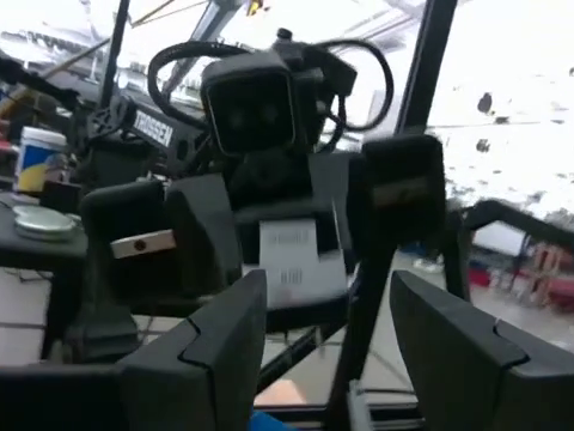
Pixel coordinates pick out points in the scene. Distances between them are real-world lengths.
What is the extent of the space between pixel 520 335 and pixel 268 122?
166 mm

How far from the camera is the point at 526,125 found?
3.574 metres

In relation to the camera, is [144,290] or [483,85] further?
[483,85]

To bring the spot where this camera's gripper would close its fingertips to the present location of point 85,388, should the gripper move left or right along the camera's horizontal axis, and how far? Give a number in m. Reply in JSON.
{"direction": "left", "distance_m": 0.031}

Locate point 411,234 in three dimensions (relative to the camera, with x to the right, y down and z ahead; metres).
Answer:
(0.068, 0.010, 0.207)

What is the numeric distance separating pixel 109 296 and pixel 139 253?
27 millimetres

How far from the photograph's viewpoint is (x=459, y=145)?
3876 millimetres

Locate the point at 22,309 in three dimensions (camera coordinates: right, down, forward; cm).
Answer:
(-178.9, 63.5, 262.3)

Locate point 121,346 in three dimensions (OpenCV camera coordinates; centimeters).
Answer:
(-19.6, 15.5, 45.9)

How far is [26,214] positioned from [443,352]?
977 mm

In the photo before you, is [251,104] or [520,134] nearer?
[251,104]

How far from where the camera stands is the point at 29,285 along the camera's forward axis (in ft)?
9.861

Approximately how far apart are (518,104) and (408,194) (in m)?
4.113

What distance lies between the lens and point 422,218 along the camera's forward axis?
0.681 feet

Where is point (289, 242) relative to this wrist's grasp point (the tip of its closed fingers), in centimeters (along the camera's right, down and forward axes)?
(-1.1, -1.1, 2.4)

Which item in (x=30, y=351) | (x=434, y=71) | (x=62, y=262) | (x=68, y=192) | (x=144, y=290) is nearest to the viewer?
(x=144, y=290)

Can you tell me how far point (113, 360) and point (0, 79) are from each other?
78.8 cm

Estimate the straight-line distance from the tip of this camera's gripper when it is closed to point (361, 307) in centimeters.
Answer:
48.7

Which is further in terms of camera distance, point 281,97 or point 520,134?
point 520,134

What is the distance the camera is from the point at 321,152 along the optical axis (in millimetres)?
197

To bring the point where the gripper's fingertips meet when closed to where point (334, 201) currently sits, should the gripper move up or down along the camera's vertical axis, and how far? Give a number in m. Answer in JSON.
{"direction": "up", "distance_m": 0.025}

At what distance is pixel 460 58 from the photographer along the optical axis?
3711 mm

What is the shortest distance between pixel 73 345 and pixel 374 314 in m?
0.398

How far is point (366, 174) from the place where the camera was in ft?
0.663

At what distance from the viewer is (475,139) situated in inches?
149.51

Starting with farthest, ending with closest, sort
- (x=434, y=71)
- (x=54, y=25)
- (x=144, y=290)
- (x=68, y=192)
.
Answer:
(x=54, y=25)
(x=68, y=192)
(x=434, y=71)
(x=144, y=290)

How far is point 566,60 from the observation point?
11.078 feet
